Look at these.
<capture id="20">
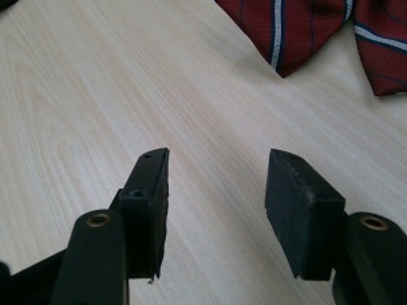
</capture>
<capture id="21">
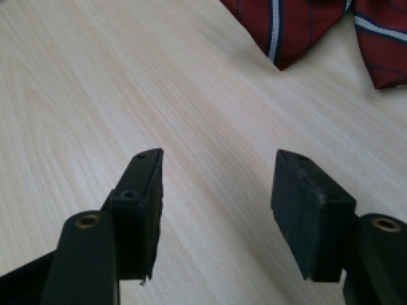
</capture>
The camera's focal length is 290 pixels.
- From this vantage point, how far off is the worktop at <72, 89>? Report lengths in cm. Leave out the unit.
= 19.6
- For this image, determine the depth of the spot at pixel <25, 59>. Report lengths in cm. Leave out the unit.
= 21.7
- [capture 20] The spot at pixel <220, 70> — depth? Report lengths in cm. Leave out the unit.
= 18.1
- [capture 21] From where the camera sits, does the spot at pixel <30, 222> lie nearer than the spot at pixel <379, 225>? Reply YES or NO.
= NO
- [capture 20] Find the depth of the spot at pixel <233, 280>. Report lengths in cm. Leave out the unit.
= 14.0
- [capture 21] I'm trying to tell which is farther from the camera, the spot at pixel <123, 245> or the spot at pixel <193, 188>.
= spot at pixel <193, 188>
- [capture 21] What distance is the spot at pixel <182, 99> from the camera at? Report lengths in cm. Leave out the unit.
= 17.4
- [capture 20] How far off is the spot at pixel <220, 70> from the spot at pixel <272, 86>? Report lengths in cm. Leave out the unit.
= 3.4
